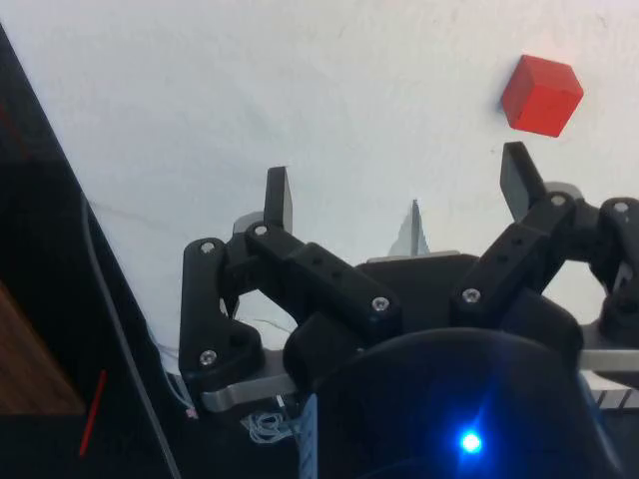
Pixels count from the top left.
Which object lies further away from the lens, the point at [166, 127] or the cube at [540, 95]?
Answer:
the point at [166, 127]
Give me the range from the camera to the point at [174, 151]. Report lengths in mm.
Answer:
656 millimetres
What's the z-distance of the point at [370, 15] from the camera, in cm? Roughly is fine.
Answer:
54 centimetres
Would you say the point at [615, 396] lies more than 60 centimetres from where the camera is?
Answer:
yes
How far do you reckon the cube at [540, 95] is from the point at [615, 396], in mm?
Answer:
719 millimetres
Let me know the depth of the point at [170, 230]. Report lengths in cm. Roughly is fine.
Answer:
75 centimetres
